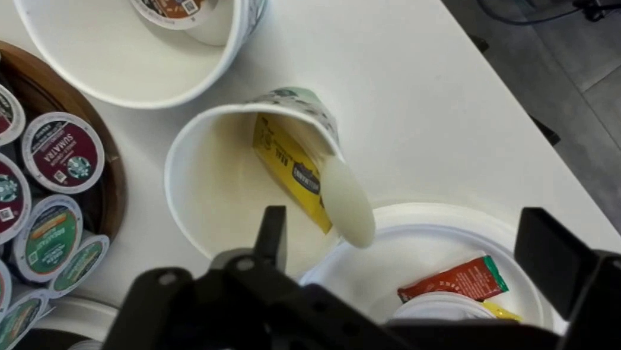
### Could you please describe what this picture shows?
A black robot gripper is above a white table with paper cups, a group of coffee pods on the left, and a white plate holding a red packet.

### What is the distance between the camera and the cup seen at (215,176) (centimeters)?
Looks like 22 cm.

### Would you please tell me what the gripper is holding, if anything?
It doesn't appear to be holding anything.

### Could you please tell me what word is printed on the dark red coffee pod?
Sumatra

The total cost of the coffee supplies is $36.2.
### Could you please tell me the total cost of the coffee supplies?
$36.2

